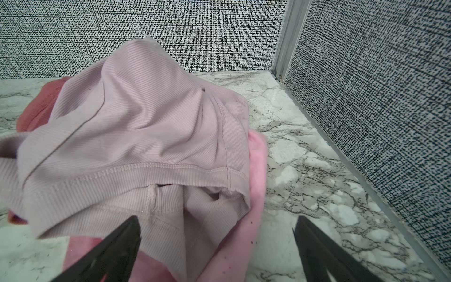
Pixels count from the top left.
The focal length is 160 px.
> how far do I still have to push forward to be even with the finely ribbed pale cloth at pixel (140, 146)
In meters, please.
Along the gripper's pointing direction, the finely ribbed pale cloth at pixel (140, 146) lies ahead of the fingertips by 0.068 meters.
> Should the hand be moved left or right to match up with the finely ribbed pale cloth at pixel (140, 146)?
In the photo, the finely ribbed pale cloth at pixel (140, 146) is found to the left of the gripper.
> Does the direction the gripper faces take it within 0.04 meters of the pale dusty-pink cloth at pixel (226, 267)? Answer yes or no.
No.
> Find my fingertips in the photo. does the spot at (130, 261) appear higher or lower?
The spot at (130, 261) is lower in the photo.
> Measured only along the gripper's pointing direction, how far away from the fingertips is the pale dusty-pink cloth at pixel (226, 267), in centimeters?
Measured along the approach axis, the fingertips are short of the pale dusty-pink cloth at pixel (226, 267) by 1.1 centimeters.
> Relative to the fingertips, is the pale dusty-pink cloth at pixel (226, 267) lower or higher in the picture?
In the picture, the pale dusty-pink cloth at pixel (226, 267) appears lower than the fingertips.
